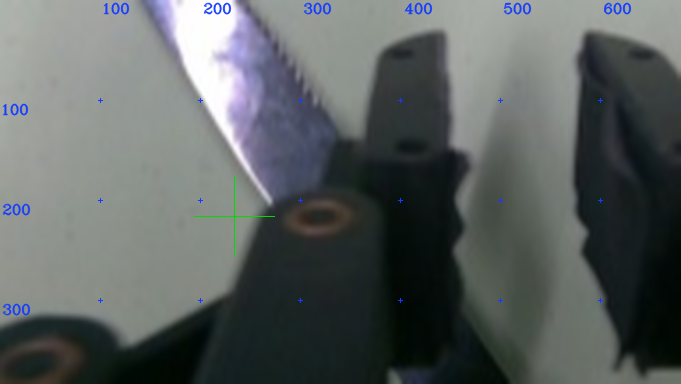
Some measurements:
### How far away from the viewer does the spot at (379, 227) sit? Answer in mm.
72 millimetres.

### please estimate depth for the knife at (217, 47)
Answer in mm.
It's about 131 millimetres away.

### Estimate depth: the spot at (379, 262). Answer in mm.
67 millimetres.

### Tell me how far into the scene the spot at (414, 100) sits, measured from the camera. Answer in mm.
I'd estimate 86 millimetres.

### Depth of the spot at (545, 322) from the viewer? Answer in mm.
Approximately 120 millimetres.

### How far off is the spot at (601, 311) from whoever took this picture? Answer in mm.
I'd estimate 118 millimetres.

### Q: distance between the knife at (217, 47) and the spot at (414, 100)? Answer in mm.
They're about 56 millimetres apart.

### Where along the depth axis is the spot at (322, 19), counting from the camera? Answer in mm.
Maybe 130 millimetres.

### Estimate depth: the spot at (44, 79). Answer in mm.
The camera is 134 millimetres from the spot at (44, 79).

